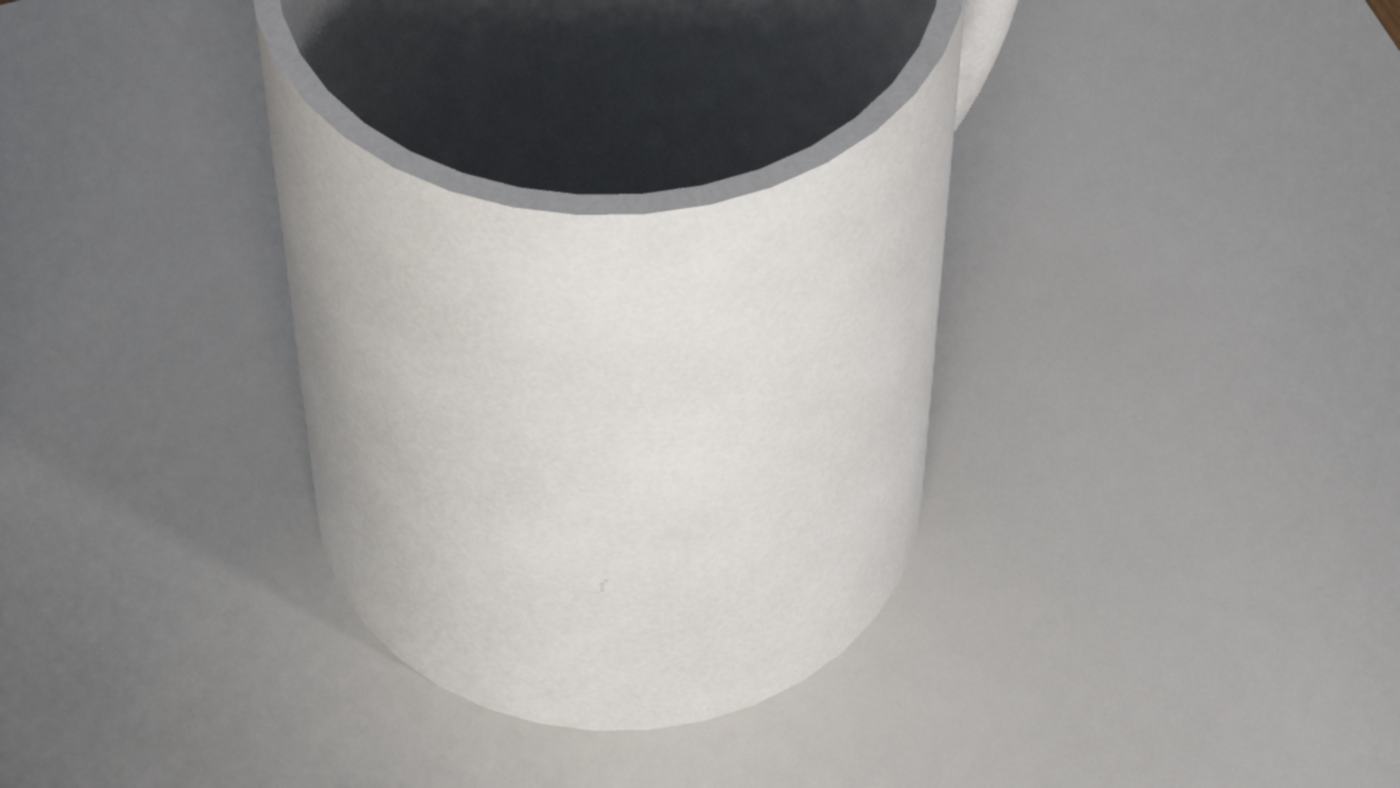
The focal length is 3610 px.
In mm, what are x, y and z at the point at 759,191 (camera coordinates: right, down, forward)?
(6, -22, 392)

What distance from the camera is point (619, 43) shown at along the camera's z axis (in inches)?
18.97

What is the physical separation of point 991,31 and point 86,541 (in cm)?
14.1

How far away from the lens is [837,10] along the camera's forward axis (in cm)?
46.0

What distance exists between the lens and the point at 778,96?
481mm

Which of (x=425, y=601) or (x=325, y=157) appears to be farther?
(x=425, y=601)

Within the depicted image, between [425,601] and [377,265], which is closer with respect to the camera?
[377,265]

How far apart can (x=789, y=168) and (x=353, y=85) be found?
0.086 metres

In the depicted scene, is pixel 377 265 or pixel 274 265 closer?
pixel 377 265

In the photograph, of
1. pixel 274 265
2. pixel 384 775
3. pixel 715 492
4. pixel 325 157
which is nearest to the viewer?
pixel 325 157

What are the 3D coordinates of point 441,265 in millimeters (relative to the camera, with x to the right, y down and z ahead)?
(-29, -14, 403)

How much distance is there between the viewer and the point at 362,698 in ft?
1.540

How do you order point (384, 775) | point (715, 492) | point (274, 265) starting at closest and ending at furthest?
point (715, 492)
point (384, 775)
point (274, 265)

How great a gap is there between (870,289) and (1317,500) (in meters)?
0.100

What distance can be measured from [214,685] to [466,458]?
2.48 inches

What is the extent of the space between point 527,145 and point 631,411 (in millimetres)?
87

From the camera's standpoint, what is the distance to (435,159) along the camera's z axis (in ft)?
1.595

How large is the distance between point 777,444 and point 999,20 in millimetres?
90

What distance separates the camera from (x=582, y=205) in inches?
15.39

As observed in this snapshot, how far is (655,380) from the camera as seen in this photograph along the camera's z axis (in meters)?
0.412

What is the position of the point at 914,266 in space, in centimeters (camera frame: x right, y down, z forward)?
(2.6, -1.5, 42.9)

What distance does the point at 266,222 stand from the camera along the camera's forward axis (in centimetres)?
52.2

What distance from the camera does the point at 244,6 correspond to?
55.1cm
